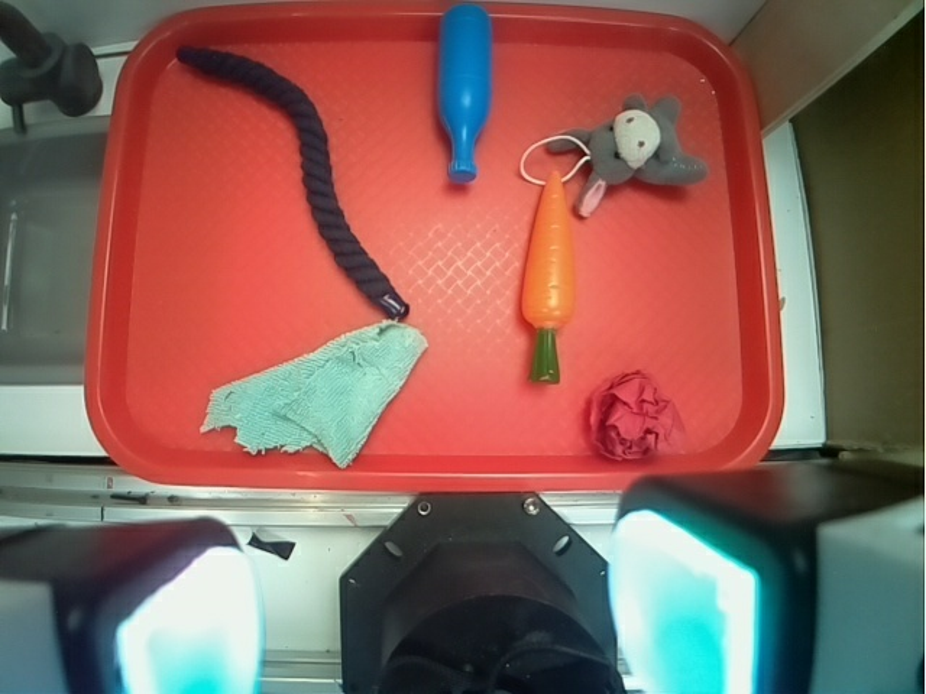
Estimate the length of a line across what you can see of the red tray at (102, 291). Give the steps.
Actual size ≈ 40.6 cm
Edges: (96, 246), (773, 246)
Size in the image = 773 - 96 = 677 px
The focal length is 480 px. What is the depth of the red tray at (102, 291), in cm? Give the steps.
Distance from the camera = focal length * actual size / size in the image = 480 * 40.6 / 677 = 28.8 cm
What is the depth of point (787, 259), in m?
0.295
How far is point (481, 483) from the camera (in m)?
0.262
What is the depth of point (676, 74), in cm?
29.8
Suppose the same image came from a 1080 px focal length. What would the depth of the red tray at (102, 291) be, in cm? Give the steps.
Distance from the camera = focal length * actual size / size in the image = 1080 * 40.6 / 677 = 64.8 cm
